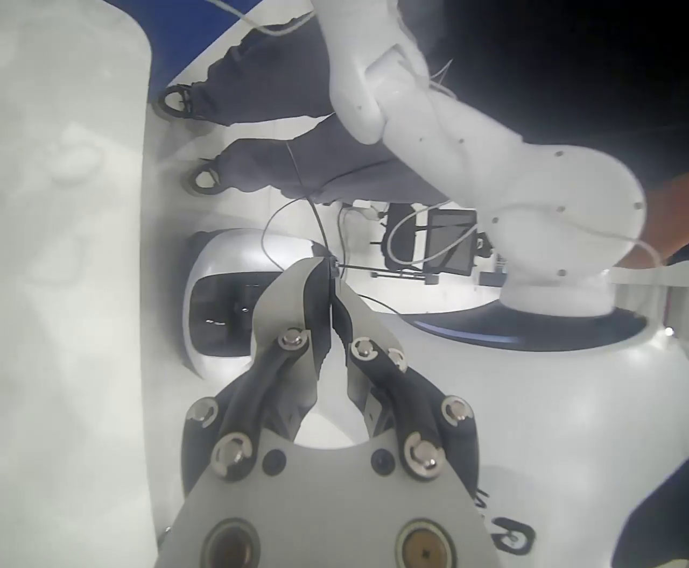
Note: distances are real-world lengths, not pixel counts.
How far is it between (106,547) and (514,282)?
27.04 inches

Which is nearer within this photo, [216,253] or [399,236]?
[216,253]

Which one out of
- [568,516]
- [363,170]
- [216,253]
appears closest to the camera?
[568,516]

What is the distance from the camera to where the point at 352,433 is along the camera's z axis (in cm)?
34.5

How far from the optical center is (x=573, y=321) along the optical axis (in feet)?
0.688

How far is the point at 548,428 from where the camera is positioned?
0.583 ft

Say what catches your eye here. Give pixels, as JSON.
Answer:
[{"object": "zip tie", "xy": [314, 206]}]

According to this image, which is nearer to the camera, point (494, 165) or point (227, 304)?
point (494, 165)

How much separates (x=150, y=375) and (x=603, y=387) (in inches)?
44.47

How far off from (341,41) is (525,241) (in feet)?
0.841

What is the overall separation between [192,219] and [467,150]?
37.27 inches

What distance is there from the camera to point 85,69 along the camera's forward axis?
0.936 feet

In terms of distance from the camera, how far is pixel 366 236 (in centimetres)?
191.4

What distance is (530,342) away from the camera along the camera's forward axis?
20.8 cm

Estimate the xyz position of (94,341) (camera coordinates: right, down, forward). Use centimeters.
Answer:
(-32.5, 7.8, 33.1)

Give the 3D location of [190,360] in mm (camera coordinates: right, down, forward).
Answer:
(-491, 262, 864)

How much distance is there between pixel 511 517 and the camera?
0.566 feet

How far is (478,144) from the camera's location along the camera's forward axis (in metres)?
0.248
